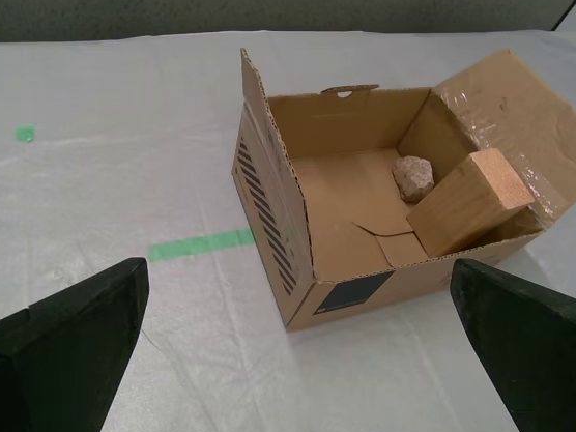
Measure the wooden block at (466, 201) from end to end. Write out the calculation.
True size ≈ 12.3 cm
Edges: (416, 236), (513, 170)
Apparent size = √((513 − 416)² + (236 − 170)²) = 117 px
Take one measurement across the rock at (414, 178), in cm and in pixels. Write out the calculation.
True size ≈ 4.2 cm
Edges: (396, 181), (432, 176)
Apparent size = √((432 − 396)² + (181 − 176)²) = 36 px
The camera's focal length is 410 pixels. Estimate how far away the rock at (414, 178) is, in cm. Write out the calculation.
Depth = focal length × true size / apparent size = 410 × 4.2 / 36 = 47.8 cm
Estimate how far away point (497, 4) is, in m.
0.897
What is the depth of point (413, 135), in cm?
50.8
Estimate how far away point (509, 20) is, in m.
0.938
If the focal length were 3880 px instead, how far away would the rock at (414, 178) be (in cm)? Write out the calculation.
Depth = focal length × true size / apparent size = 3880 × 4.2 / 36 = 452.7 cm
